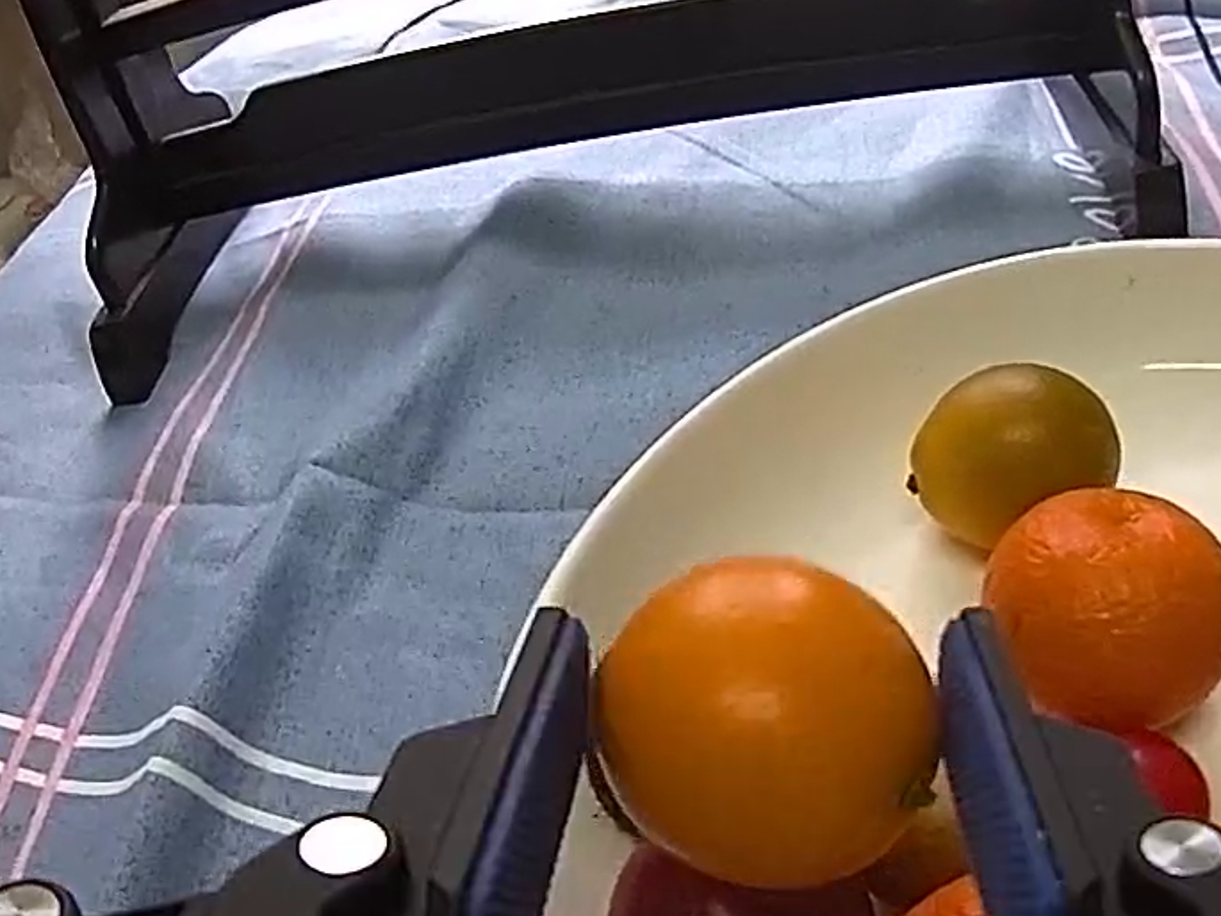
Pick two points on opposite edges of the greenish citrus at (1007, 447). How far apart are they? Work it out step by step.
Real size ≈ 4.1 cm
Edge pixels: (916, 496), (1099, 399)
Apparent size = sqrt((1099 - 916)^2 + (496 - 399)^2) = 207 px
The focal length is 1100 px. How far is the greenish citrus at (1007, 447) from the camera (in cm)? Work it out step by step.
Distance from the camera = focal length * real size / apparent size = 1100 * 4.1 / 207 = 21.8 cm
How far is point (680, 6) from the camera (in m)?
0.334
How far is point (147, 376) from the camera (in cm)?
32.6
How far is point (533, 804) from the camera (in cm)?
9.1
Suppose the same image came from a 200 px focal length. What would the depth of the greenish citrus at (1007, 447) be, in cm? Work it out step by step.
Distance from the camera = focal length * real size / apparent size = 200 * 4.1 / 207 = 4.0 cm
